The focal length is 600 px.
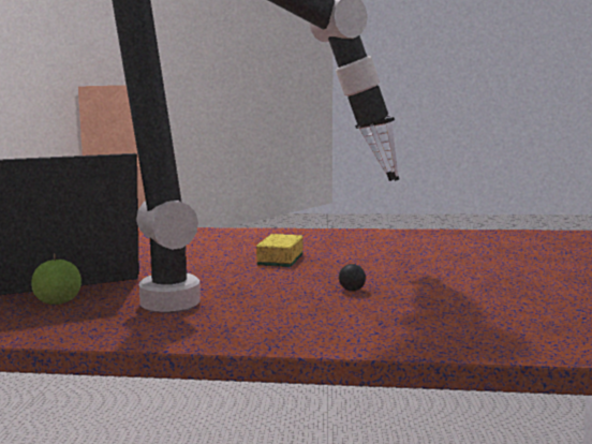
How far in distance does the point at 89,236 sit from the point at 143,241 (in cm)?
32.2

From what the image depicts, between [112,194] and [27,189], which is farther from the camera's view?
[112,194]

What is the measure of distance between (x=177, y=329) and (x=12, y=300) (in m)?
0.281

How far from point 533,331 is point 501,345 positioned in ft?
0.219

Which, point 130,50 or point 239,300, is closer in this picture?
point 130,50

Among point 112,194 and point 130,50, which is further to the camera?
point 112,194

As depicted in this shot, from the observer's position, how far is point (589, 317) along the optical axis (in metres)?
0.782

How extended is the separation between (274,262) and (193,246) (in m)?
0.222

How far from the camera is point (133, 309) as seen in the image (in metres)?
0.802

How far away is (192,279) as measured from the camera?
2.689 feet

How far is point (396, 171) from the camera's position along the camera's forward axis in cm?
99.2

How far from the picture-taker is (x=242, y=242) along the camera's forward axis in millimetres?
1194

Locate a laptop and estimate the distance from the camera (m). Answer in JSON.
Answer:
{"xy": [16, 222], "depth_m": 0.832}

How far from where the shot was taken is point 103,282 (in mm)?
919

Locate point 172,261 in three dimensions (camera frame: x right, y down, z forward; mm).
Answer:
(-165, 52, 790)

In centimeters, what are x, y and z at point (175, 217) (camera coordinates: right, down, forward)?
(-15.8, -0.6, 77.1)

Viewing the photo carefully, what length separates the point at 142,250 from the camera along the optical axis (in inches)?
44.61

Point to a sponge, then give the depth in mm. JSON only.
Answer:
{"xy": [280, 250], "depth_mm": 1011}

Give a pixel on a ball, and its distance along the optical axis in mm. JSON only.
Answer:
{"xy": [352, 277], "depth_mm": 864}

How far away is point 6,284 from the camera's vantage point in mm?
856
